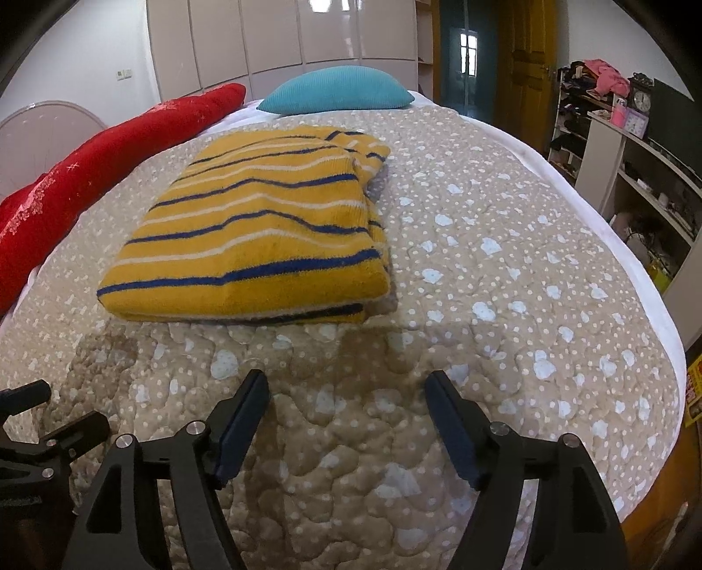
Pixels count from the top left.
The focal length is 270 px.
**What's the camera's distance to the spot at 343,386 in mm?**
Roughly 124 millimetres.

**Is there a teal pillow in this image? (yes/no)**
Yes

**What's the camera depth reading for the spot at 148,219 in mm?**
Estimated at 168 millimetres.

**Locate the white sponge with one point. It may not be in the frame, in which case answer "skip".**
skip

